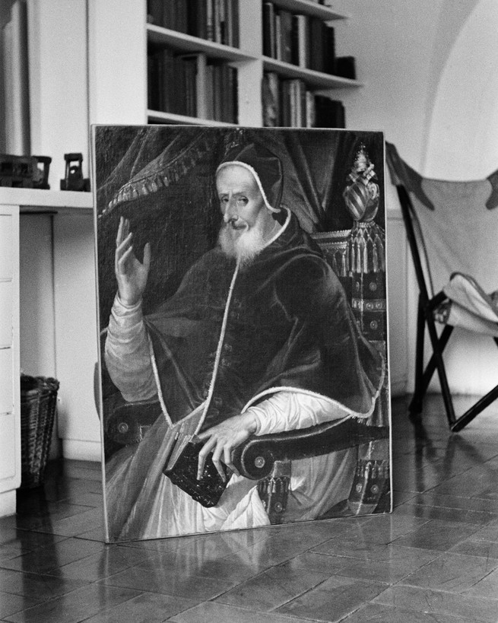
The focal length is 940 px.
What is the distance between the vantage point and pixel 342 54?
493 centimetres

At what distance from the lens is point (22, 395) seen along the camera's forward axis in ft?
9.55

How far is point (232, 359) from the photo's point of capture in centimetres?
232

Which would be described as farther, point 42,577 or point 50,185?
point 50,185

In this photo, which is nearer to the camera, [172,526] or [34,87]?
[172,526]

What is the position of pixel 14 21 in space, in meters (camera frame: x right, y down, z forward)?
(-0.81, -1.00, 3.27)

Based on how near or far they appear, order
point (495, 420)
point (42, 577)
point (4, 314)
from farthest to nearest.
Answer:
point (495, 420)
point (4, 314)
point (42, 577)

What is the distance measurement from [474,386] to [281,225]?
2602 mm

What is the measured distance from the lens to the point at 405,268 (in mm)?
4707

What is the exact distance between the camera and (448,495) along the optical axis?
2742 millimetres

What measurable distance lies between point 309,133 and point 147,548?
3.59ft

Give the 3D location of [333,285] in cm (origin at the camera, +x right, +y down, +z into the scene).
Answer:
(22, -7, 241)

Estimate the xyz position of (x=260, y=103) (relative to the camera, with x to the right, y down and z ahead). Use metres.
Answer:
(0.05, -0.93, 4.22)

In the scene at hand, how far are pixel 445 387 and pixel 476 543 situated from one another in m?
1.69

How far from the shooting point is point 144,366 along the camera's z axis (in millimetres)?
2271

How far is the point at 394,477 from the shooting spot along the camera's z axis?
9.78 feet

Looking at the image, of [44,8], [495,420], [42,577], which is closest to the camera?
[42,577]

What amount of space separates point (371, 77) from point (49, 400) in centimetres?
267

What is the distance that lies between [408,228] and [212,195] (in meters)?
1.98

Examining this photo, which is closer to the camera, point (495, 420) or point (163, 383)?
point (163, 383)

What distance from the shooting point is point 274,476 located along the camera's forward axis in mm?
2367

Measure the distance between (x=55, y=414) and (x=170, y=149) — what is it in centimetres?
131

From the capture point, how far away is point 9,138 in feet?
10.8
